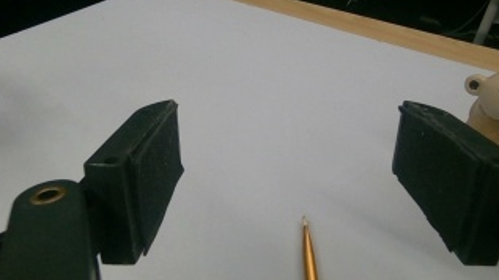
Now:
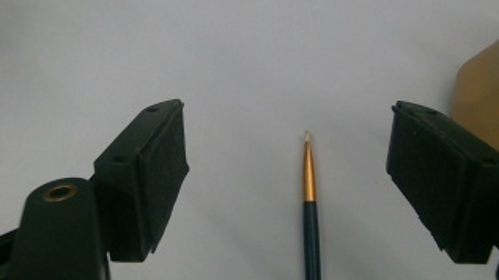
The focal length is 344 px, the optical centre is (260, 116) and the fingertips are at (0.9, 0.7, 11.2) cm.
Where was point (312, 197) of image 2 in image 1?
[314, 279]
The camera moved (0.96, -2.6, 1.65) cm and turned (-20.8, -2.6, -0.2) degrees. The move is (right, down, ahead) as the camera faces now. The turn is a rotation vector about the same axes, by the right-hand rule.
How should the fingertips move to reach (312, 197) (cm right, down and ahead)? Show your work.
In image 1: (314, 279)
Lens distortion: small
With the camera's turn undone = (314, 279) rotated by (20.8, 2.6, 0.2) degrees = (324, 144)
Shift in y = 144 - 197 = -53 px
Pixels from centre = 144 - 116 = 28 px
Depth = (focal length * move down - pixels from centre * move ahead) / shift = (344 * (-2.6) - 28 * 1.65) / (-53) = (-894.4 - 46.2) / (-53) = -940.6 / (-53) = 17.7 cm
Right of the camera = (x - centre x) * depth / focal length = (312 - 260) * 17.7 / 344 = 2.7 cm
Down from the camera = (y - centre y) * depth / focal length = (197 - 116) * 17.7 / 344 = 4.2 cm
Offset = (right, down, depth) - fingertips = (2.7, 4.2, 17.7) - (0.9, 0.7, 11.2) = (1.8, 3.5, 6.5) cm
If I closed now, would that point be between the fingertips? no
